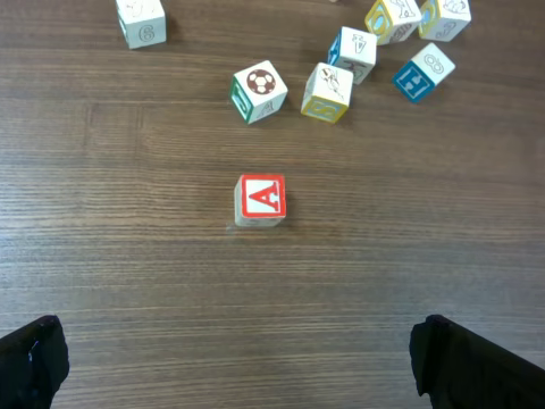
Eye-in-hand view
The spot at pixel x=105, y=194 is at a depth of 10 in.
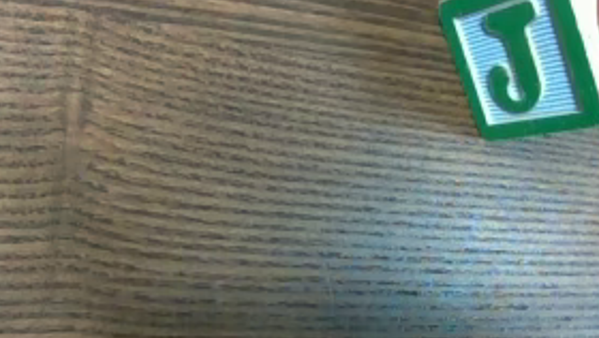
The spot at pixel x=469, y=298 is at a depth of 6 in.
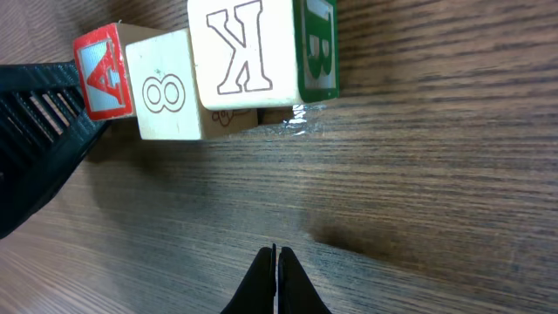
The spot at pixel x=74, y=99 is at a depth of 5 in.
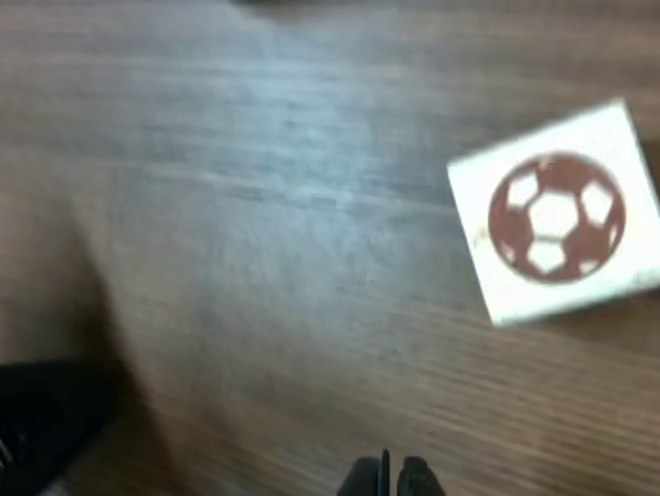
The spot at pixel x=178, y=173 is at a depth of 7 in.
